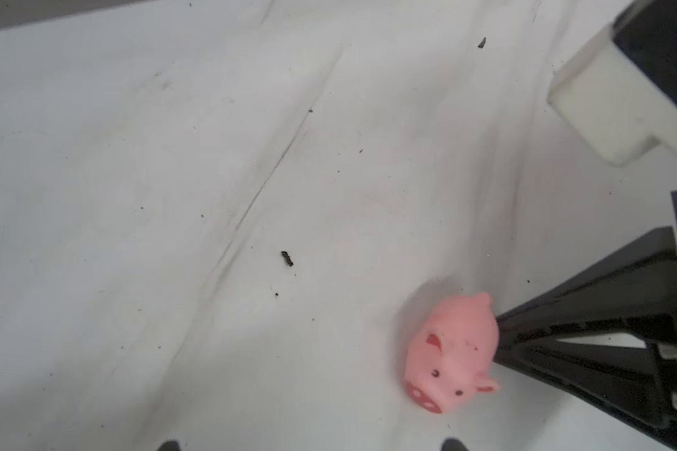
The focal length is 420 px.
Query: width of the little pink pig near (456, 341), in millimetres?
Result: 35
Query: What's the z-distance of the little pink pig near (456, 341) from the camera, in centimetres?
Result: 16.6
